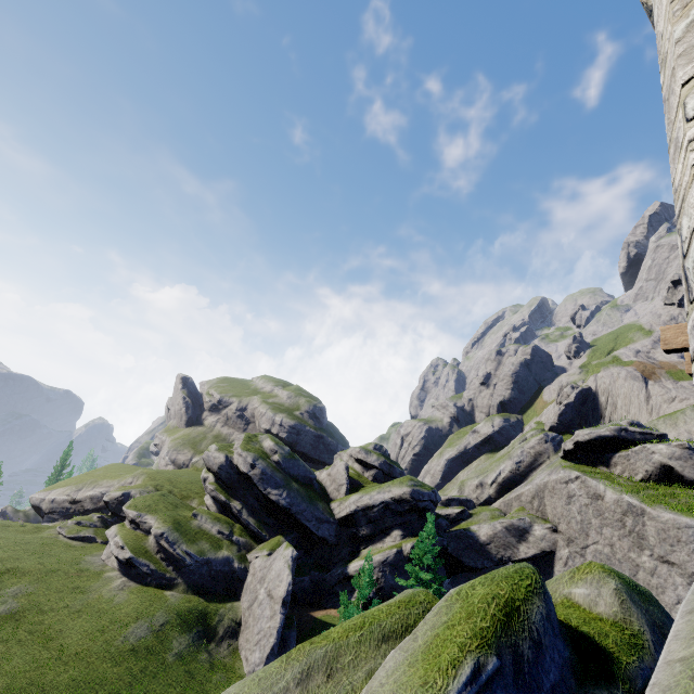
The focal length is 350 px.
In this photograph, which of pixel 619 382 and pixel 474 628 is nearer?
pixel 474 628

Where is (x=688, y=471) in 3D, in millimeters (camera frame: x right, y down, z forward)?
(32279, 11752, 32844)

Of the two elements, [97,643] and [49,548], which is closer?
[97,643]

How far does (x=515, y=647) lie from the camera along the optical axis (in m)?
3.46

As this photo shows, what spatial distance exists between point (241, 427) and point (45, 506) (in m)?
30.5

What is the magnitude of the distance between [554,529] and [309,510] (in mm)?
26477

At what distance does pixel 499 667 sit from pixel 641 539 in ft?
121

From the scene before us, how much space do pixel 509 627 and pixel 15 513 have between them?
292 ft

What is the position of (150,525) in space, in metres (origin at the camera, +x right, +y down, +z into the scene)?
(-19.98, 18.10, 35.22)

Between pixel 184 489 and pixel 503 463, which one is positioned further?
pixel 503 463

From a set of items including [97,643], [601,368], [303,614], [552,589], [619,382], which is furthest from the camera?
[601,368]

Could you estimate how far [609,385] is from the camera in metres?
60.7

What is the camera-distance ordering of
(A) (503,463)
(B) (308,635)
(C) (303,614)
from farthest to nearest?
(A) (503,463) > (C) (303,614) > (B) (308,635)

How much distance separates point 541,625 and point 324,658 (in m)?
2.60

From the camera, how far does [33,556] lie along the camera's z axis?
31859 mm

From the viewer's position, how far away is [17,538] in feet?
115

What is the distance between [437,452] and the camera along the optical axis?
75688 millimetres

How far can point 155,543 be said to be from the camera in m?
34.1

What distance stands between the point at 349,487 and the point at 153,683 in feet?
84.6

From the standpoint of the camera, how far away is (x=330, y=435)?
7044 cm

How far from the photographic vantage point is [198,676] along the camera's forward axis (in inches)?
1000

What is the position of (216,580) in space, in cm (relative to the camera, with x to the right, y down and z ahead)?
(-1270, 2271, 3372)

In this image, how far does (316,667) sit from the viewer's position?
4254 mm
